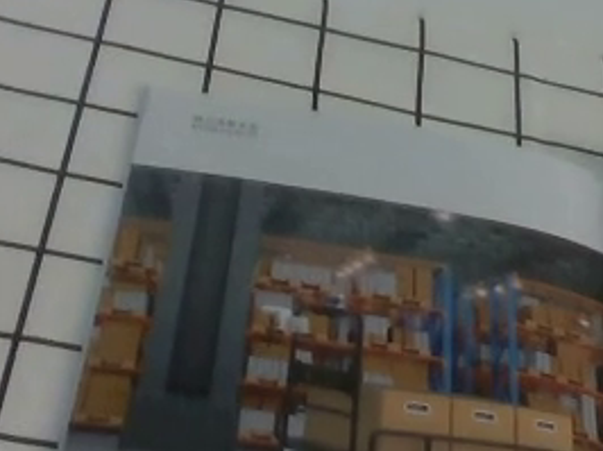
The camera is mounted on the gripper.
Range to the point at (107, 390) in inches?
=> Estimated at 19.1 inches.
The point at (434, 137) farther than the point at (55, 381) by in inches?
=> by 4.5 inches
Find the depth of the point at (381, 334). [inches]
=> I'd say 20.4 inches.
